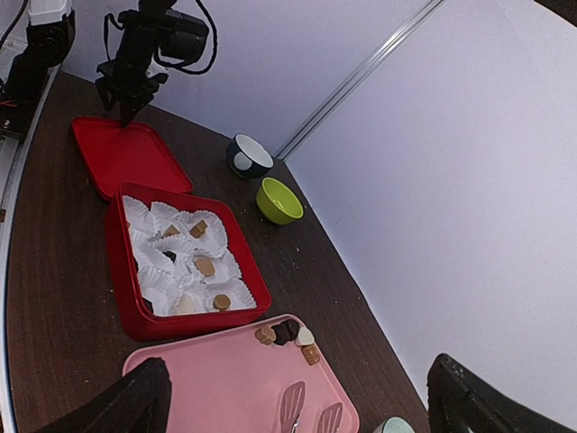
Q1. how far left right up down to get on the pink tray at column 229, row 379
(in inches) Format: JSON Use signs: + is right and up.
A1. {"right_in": -3.0, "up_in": -8.7}

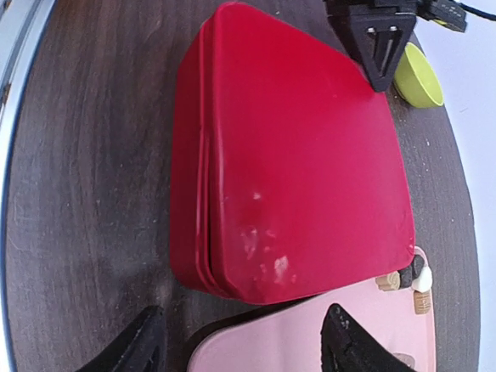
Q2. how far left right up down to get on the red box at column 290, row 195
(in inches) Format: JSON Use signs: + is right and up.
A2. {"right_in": 1.0, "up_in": 0.6}

